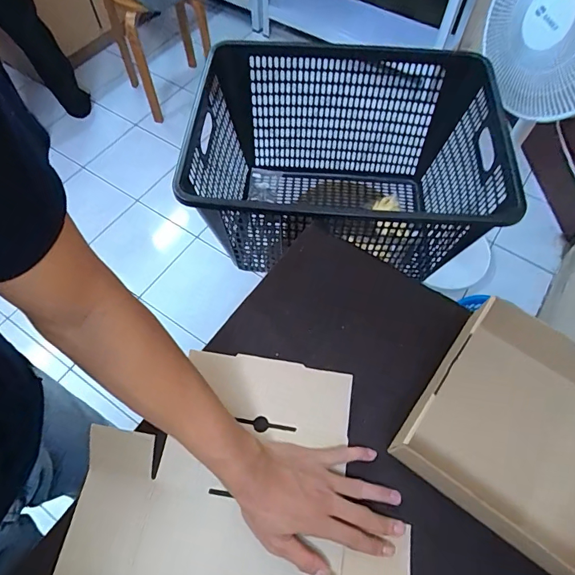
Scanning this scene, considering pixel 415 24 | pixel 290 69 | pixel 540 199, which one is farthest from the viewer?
pixel 415 24

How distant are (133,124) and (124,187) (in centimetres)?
38.4

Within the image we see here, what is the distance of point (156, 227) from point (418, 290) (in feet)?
4.488

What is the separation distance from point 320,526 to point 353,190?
845mm

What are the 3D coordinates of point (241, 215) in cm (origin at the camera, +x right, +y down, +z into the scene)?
(-7.7, -12.1, 69.3)

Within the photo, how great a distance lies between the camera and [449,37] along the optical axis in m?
1.865

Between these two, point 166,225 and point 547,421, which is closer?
point 547,421

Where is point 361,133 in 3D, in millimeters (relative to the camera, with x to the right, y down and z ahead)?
(181, -378, 1009)

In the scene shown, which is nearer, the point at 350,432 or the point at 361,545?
the point at 361,545

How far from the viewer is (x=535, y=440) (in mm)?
487

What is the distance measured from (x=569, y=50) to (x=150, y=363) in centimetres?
90.1

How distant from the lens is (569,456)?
470 millimetres

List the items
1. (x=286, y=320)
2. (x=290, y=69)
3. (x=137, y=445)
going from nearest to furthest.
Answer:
(x=137, y=445) < (x=286, y=320) < (x=290, y=69)

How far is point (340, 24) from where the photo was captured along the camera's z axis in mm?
2109

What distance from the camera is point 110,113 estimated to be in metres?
1.880

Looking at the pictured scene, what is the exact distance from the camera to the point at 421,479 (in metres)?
0.451

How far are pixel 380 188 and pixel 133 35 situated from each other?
1209 mm

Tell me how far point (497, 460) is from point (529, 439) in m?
0.046

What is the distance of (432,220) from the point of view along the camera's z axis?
63.5 centimetres

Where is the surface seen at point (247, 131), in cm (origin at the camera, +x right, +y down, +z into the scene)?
(-10.0, -39.0, 102.8)

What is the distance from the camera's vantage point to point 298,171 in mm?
1081

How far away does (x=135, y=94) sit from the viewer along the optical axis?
74.39 inches
